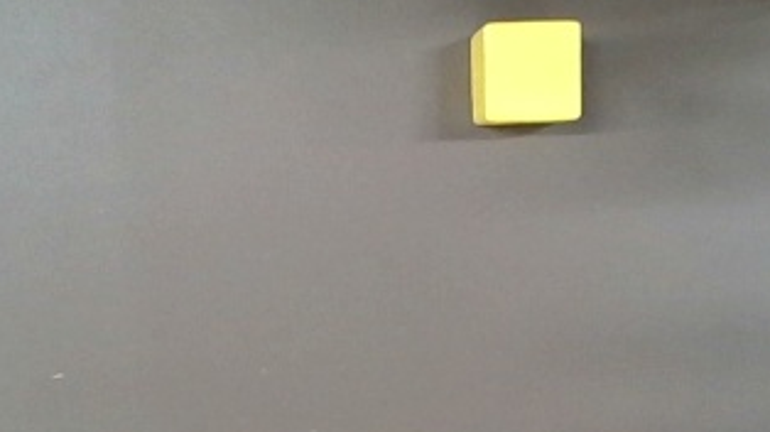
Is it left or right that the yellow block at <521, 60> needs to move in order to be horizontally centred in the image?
Left
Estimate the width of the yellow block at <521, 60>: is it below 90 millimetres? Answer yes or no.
Yes
